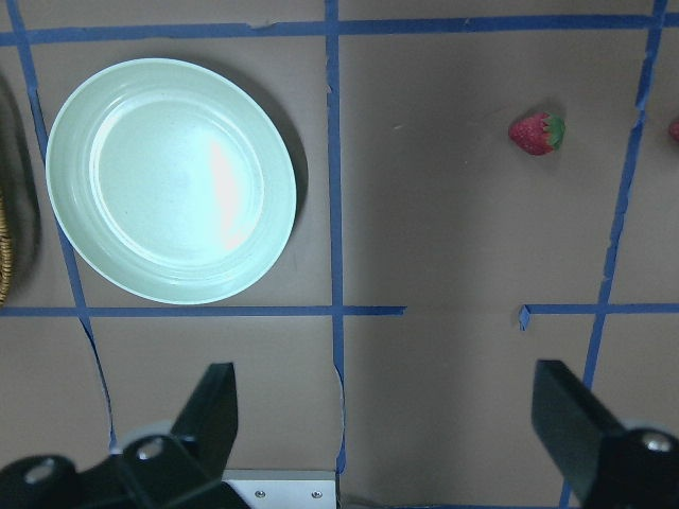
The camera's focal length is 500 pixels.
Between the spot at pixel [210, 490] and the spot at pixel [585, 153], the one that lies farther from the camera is the spot at pixel [585, 153].
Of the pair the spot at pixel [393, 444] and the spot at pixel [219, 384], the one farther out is the spot at pixel [393, 444].
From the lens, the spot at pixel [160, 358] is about 0.482 metres away.
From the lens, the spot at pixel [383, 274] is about 0.443 metres away.
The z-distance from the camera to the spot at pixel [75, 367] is 0.488 metres.
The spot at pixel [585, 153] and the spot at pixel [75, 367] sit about 0.506 metres from each other.
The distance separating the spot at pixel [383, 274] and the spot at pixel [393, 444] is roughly 0.195 metres.
